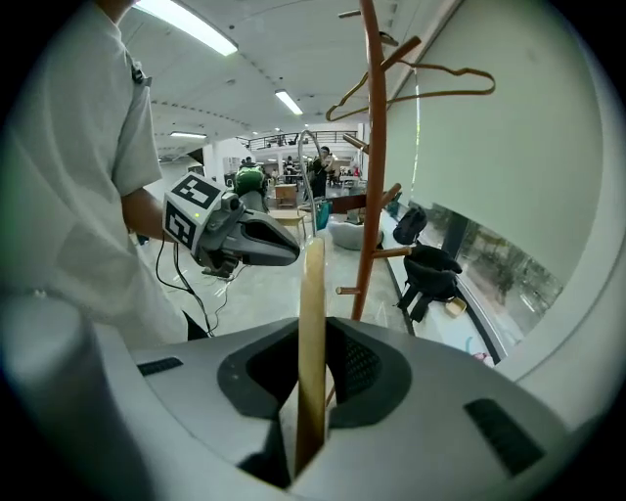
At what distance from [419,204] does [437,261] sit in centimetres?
99.0

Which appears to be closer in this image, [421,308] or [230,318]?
[421,308]

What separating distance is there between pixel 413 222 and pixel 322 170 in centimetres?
216.4

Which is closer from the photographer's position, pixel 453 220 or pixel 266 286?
pixel 453 220

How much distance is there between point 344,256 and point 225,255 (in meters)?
2.089

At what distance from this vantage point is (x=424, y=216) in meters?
1.398

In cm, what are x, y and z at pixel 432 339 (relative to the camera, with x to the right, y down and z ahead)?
(70.6, 57.2, 66.7)

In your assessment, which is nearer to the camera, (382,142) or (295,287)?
(382,142)

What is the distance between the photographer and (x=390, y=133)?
7.221 feet

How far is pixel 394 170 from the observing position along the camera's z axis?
219.0 cm

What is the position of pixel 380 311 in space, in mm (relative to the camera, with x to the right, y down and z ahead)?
(606, 627, 1257)

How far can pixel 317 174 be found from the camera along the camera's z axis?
115.79 inches

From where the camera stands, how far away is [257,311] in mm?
1297

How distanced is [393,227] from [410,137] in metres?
1.295

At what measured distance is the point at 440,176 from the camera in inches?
38.51

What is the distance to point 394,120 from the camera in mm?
1904

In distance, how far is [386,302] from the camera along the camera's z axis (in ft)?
4.384
